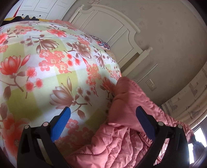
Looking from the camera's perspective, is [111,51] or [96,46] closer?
[96,46]

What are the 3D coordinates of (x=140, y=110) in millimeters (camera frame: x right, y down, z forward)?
(49, 33, 94)

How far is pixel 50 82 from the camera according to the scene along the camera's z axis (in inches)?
4.94

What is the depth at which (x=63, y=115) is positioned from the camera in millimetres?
86

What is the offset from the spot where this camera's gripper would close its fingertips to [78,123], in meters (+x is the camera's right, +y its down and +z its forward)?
(-0.047, 0.040, 0.005)

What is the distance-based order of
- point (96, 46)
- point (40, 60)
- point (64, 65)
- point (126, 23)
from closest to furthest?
point (40, 60)
point (64, 65)
point (96, 46)
point (126, 23)

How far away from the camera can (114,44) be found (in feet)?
3.309

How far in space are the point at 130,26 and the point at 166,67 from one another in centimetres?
76.1

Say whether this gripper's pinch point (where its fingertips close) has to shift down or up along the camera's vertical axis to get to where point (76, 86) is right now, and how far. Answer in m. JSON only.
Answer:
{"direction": "up", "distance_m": 0.032}

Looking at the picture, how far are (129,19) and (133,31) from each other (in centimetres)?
19.4

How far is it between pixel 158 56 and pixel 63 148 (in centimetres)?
121.1

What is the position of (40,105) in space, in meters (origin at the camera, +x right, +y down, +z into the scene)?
(-0.103, 0.033, 0.098)

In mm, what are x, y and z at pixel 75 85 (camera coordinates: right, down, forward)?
(-65, 1, 180)

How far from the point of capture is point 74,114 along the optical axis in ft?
0.469

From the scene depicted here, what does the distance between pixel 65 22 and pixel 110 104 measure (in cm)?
142.7

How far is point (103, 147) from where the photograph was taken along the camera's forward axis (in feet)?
0.314

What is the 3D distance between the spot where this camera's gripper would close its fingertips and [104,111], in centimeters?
8.3

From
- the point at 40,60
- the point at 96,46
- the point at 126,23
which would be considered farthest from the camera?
the point at 126,23

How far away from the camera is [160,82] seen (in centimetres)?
92.2

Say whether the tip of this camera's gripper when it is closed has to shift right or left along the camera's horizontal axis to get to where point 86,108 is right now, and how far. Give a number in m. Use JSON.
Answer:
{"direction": "left", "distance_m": 0.038}

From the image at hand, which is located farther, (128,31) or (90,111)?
(128,31)

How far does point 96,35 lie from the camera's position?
106.2 centimetres

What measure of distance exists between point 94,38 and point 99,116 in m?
0.939

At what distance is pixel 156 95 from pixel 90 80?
1.146 meters

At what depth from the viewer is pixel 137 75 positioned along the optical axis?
1.038 meters

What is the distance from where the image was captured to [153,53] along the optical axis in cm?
86.2

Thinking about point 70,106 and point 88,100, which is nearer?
point 70,106
